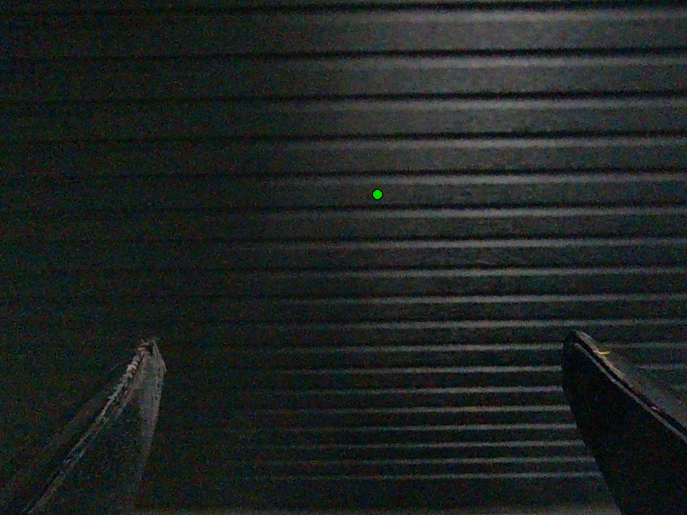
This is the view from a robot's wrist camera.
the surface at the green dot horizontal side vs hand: right
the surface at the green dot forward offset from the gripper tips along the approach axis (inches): 8.1
